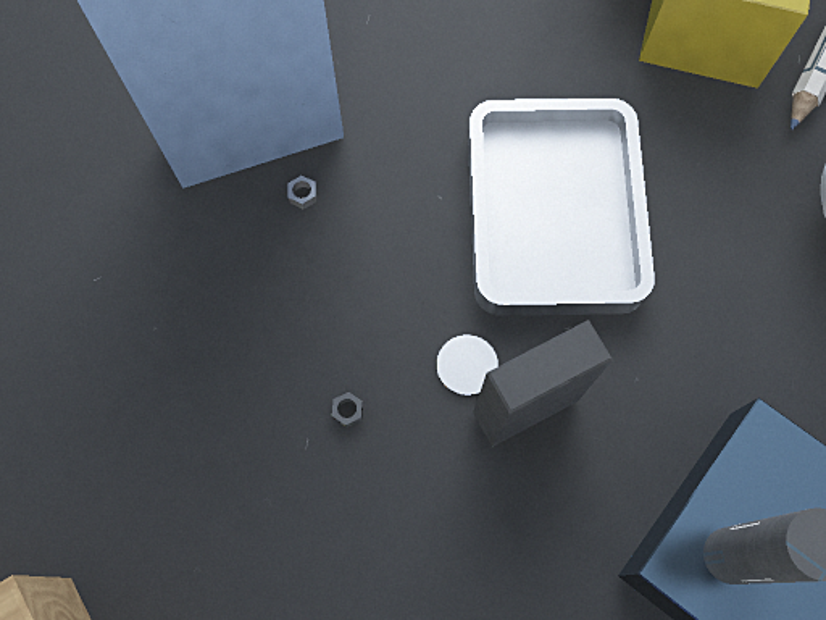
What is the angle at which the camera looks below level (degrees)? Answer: 72 deg
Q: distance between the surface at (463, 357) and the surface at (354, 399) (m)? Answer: 0.040 metres
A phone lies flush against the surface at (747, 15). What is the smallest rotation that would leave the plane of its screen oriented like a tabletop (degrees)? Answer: 90 deg
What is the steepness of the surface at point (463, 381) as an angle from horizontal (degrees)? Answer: 0 deg
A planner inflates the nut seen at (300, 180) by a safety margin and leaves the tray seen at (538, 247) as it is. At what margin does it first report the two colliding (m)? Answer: 0.055 metres
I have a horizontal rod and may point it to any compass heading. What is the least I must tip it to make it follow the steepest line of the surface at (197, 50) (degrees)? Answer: 90 deg
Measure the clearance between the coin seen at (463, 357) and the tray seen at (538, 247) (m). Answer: 0.010 metres
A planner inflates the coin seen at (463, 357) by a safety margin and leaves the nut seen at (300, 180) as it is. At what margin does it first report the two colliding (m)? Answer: 0.070 metres
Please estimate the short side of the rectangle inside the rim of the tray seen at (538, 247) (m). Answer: 0.051 metres
